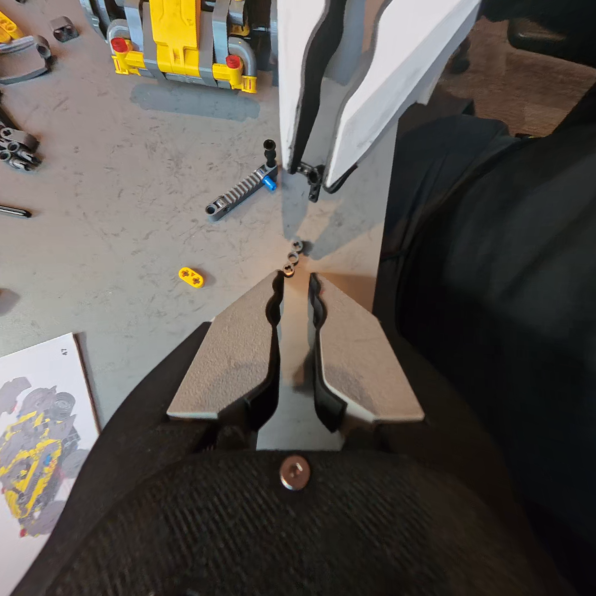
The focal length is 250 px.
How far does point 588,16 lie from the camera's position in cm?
19.6

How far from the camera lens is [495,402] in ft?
0.505

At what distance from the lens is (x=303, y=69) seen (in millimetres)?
90

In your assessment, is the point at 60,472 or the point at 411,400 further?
the point at 60,472

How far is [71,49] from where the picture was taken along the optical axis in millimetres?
176

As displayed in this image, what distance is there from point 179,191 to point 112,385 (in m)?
0.123

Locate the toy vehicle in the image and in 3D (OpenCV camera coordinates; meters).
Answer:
(183, 48), at (-0.065, -0.141, 0.142)

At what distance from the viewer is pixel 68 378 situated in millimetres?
138

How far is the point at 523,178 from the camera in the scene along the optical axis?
16.8 centimetres

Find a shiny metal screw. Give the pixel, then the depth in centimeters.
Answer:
(295,472), 5.3 centimeters

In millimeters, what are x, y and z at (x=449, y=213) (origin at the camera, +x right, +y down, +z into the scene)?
(131, -73, 217)

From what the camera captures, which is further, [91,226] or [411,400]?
[91,226]

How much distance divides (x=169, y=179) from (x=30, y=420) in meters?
0.157

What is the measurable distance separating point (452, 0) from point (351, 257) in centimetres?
10.7

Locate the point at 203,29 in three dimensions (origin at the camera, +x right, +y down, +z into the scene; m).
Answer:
(-0.054, -0.152, 0.142)

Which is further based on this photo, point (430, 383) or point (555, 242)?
point (555, 242)

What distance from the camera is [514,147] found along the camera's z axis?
0.810ft

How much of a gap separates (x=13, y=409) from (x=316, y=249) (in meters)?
0.190

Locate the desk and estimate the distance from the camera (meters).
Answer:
(113, 225), 0.156 meters

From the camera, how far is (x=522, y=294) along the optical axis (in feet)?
0.467
